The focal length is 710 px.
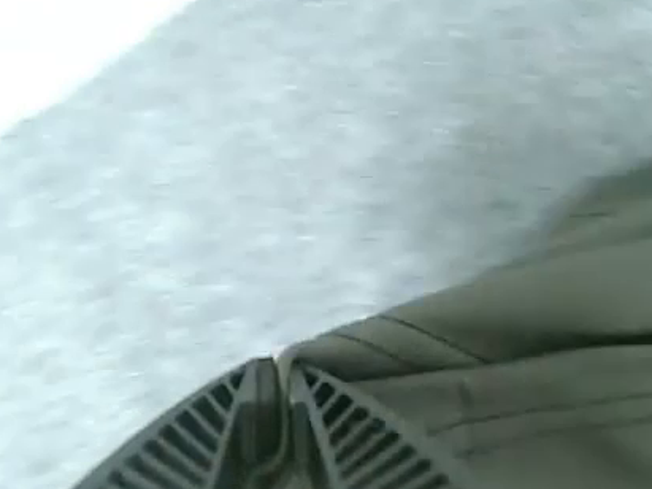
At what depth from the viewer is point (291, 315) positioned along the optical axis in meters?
0.35

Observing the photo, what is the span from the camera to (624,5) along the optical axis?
0.35 metres

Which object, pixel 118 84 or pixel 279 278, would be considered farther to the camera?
pixel 118 84

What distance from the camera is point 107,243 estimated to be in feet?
1.31

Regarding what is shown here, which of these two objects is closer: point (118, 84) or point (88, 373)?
point (88, 373)

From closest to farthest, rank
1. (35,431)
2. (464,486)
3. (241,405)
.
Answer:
(464,486), (241,405), (35,431)

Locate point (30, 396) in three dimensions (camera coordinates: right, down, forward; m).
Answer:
(-0.160, 0.082, 0.386)

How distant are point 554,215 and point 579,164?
27 millimetres

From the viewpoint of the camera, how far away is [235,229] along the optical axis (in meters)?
0.38

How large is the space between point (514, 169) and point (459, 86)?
2.09 inches

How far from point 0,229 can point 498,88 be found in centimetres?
29.4

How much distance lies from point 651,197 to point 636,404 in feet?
0.34

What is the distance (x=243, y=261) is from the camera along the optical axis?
371 mm

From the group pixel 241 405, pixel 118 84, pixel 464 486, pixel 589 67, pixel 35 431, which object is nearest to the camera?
pixel 464 486

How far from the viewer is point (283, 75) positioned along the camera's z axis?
0.40 meters

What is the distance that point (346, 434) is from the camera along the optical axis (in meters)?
0.11

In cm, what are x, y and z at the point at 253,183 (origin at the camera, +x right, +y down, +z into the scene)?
(-3.9, -3.3, 38.2)

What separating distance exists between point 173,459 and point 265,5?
0.35 m

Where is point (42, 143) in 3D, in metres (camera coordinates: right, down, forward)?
(-0.172, -0.061, 0.434)

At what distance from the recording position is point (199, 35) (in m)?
0.42

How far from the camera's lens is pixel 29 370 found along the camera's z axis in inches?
15.39
